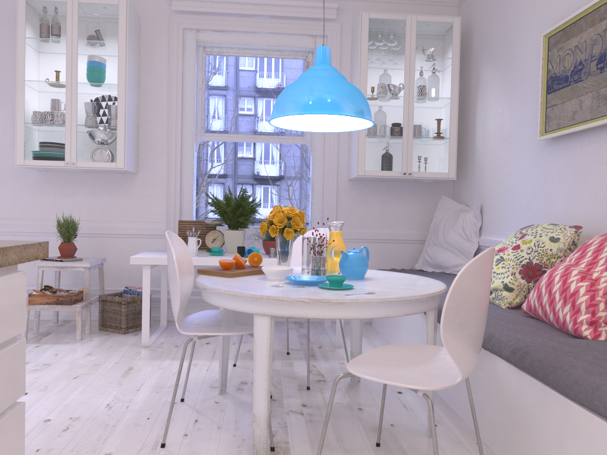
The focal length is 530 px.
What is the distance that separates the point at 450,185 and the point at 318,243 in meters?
2.43

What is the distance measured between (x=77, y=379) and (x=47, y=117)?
2139 mm

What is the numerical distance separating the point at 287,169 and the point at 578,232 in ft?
18.4

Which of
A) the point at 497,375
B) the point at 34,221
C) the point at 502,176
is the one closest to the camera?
the point at 497,375

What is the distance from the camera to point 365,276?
8.43 feet

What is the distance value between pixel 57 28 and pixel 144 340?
8.02 feet

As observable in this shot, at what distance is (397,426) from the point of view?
7.64 feet

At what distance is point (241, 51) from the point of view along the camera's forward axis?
461 cm

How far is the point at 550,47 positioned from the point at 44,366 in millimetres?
3460

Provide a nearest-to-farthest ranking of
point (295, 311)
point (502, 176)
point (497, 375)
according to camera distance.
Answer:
point (295, 311) → point (497, 375) → point (502, 176)

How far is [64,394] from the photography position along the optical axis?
8.60 ft

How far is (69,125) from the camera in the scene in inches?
158

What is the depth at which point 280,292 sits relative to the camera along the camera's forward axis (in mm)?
2006

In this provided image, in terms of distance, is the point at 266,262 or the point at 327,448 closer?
the point at 327,448

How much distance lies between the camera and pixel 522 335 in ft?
6.64

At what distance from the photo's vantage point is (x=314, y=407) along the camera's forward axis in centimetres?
252

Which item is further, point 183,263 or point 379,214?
point 379,214

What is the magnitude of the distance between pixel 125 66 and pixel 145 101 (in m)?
0.44

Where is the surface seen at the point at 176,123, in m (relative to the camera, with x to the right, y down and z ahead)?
(-1.08, -0.88, 4.46)

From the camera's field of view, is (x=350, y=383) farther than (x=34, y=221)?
No

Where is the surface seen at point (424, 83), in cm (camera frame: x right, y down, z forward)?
(97, -115, 422)

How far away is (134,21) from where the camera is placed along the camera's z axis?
4.22 meters

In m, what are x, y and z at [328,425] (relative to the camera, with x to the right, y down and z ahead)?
(0.11, 0.87, 2.32)
